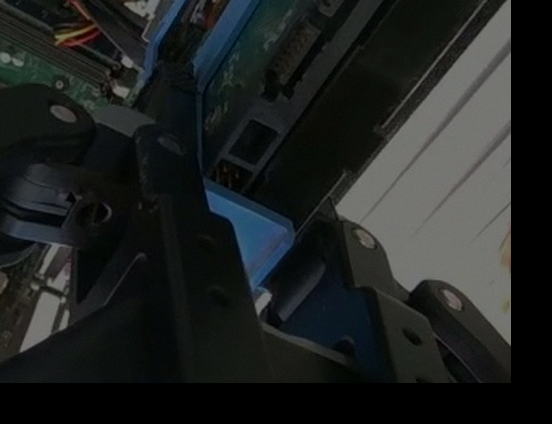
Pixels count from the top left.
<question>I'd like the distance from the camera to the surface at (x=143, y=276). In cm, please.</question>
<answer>8.8 cm.</answer>
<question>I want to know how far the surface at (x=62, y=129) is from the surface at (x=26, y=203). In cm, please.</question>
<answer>1.4 cm.</answer>
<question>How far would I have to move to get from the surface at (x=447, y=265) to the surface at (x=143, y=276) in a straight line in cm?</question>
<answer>45.0 cm.</answer>
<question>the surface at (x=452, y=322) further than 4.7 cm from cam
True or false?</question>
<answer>True.</answer>
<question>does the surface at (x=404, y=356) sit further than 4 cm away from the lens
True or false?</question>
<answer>True.</answer>
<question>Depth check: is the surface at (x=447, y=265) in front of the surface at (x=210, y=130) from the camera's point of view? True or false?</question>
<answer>False.</answer>
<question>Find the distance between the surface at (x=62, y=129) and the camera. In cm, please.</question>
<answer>10.4 cm.</answer>
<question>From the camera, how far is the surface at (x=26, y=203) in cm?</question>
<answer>10.3 cm.</answer>
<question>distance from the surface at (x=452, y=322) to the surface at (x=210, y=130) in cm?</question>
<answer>6.0 cm.</answer>
